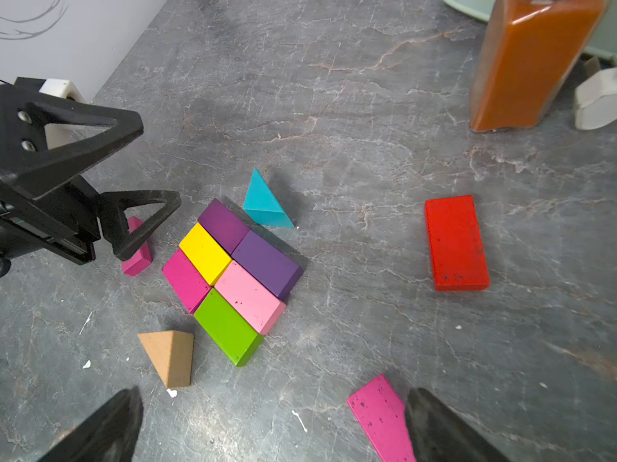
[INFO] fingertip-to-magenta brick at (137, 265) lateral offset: left 149 mm
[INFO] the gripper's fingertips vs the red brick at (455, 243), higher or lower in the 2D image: lower
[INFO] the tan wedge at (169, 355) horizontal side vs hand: left
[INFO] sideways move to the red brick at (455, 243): right 121 mm
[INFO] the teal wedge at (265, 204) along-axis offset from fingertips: 162 mm
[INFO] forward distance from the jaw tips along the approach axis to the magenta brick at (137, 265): 194 mm
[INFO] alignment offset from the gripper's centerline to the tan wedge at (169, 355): left 85 mm, down 86 mm
